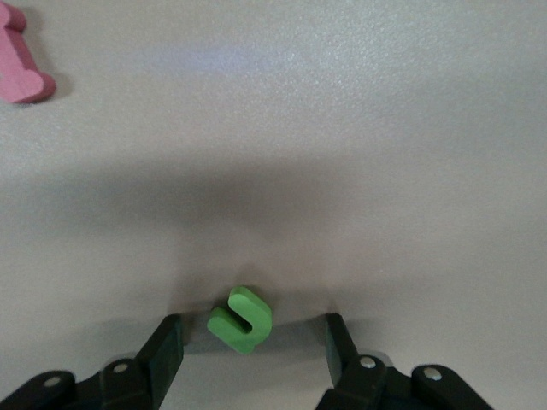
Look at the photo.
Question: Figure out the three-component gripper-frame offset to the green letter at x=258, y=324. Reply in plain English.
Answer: 0 centimetres right, 1 centimetre up and 2 centimetres back to reach the green letter at x=258, y=324.

